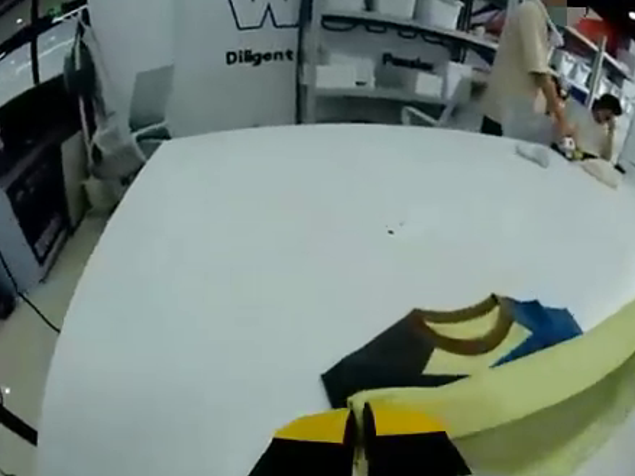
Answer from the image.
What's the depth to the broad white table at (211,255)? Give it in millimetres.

~404 mm

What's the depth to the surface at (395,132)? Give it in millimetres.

~902 mm

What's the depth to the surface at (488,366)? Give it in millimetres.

~258 mm

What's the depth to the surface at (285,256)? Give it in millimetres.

~402 mm

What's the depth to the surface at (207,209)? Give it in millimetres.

~502 mm

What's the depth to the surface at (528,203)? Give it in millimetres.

~575 mm

